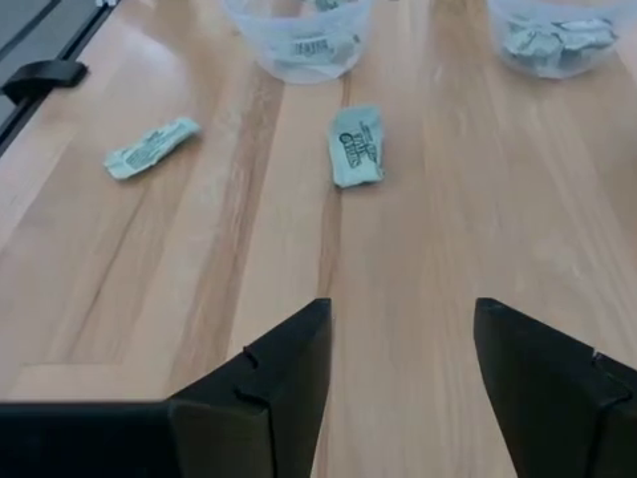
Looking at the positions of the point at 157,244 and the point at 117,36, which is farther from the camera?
the point at 117,36

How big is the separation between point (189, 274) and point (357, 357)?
3.78 inches

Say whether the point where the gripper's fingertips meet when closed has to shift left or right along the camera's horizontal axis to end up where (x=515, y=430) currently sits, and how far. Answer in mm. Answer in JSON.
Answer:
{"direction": "right", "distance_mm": 17}

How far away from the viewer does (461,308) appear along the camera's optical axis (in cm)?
18.6

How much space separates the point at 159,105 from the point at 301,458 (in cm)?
29.3

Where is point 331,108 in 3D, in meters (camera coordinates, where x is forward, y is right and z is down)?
(0.286, 0.009, -0.087)

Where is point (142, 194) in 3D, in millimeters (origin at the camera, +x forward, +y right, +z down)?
(261, -101, -26)

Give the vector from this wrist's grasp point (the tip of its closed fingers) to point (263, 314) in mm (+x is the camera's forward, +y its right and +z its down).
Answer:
(93, -46, 15)

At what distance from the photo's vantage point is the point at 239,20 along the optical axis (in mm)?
272

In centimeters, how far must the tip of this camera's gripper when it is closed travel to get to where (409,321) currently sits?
8.3

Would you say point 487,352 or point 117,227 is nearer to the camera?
point 487,352

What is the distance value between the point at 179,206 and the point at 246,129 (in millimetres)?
70

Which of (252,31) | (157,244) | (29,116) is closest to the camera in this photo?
(157,244)

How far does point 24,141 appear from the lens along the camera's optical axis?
31.2 centimetres

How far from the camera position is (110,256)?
0.236 meters

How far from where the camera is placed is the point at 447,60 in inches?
11.80

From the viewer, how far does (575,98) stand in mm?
256

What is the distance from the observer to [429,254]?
0.674ft

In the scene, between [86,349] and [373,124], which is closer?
[86,349]

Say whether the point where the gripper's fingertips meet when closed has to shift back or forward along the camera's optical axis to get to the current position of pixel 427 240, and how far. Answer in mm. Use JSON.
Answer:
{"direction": "forward", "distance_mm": 103}

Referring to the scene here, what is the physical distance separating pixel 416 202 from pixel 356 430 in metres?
0.119

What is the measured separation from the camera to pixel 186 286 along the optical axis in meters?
0.217

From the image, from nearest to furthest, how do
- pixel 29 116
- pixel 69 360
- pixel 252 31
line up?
pixel 69 360 < pixel 252 31 < pixel 29 116

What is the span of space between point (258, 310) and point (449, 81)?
0.656 ft

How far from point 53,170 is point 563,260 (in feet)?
0.990

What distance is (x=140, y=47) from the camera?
0.372 m

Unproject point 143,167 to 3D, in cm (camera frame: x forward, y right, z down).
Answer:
(27.1, -10.4, -4.3)
